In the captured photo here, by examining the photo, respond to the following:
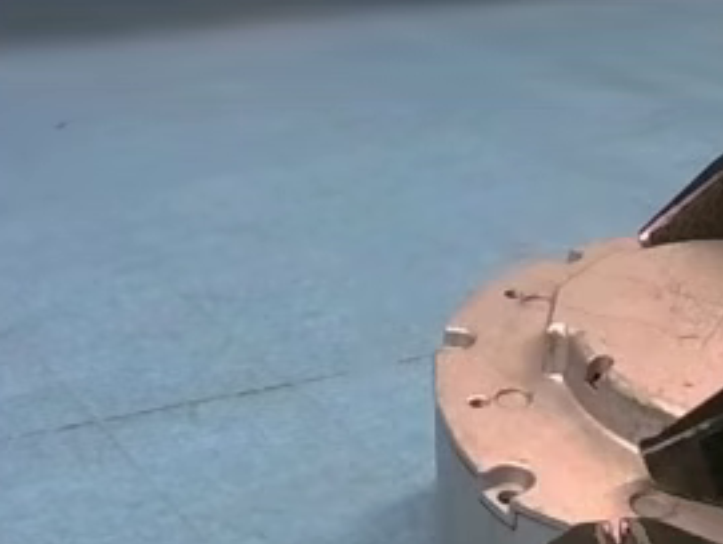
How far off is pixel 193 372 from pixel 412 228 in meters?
0.096

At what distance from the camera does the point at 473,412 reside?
128mm

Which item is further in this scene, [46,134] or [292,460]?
[46,134]

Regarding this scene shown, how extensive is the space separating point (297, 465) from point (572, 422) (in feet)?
0.251

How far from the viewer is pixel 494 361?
0.446 ft

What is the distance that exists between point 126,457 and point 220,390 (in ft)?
0.090

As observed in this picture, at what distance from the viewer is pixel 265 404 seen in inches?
8.23

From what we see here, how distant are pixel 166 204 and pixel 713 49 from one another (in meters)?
0.300

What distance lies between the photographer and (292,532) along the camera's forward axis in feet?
0.560

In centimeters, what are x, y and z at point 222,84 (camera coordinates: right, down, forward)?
(-5.2, -7.2, 43.6)

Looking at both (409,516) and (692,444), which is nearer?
(692,444)

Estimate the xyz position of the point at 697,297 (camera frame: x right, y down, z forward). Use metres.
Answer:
(0.046, 0.003, 0.140)

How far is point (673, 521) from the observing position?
106 millimetres

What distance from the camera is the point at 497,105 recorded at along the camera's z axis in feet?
1.352

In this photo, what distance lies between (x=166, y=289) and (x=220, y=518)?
94 millimetres

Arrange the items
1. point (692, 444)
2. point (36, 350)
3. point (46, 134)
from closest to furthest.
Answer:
point (692, 444)
point (36, 350)
point (46, 134)

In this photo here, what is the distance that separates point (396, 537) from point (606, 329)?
58mm

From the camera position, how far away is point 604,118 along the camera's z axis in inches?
15.47

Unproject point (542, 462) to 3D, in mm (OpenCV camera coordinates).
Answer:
(21, 22, 119)

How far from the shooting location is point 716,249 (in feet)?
0.504

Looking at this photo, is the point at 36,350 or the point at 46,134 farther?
the point at 46,134

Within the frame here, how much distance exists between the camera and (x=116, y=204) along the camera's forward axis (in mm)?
312

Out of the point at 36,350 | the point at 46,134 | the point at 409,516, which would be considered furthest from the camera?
the point at 46,134
